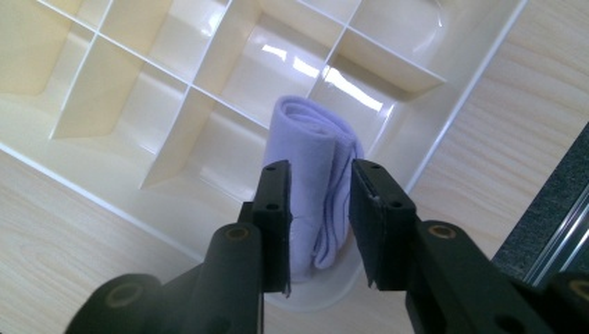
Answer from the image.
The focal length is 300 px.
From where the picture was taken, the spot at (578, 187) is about 0.794 meters away.
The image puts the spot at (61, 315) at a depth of 0.232 meters.
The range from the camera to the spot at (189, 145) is 0.203 meters.
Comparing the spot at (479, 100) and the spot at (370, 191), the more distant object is the spot at (479, 100).
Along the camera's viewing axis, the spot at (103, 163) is 0.171 meters out.
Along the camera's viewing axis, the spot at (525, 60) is 0.189 meters out.
